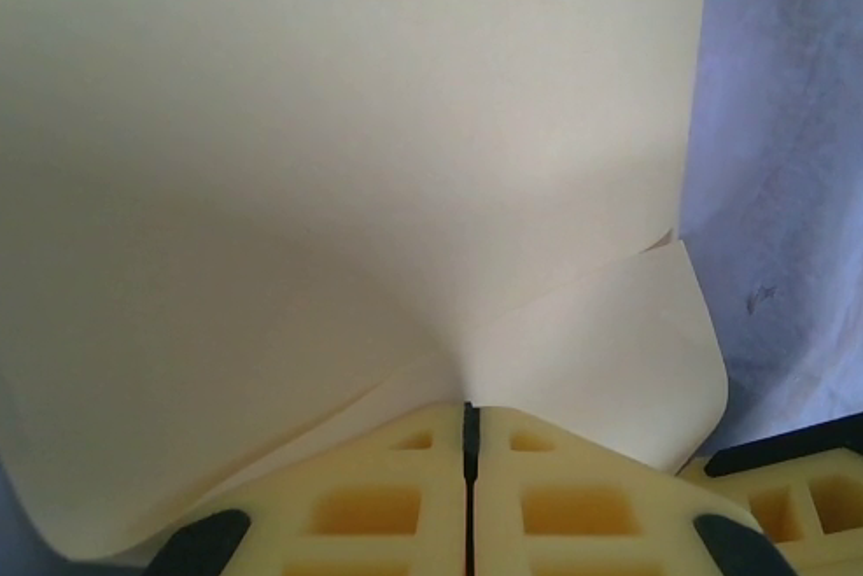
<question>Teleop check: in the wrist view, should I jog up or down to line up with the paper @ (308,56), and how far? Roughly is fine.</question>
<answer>up: 5 cm</answer>
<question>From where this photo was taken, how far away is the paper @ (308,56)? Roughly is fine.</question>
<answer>7 cm</answer>
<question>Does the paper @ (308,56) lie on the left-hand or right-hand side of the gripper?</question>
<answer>left</answer>
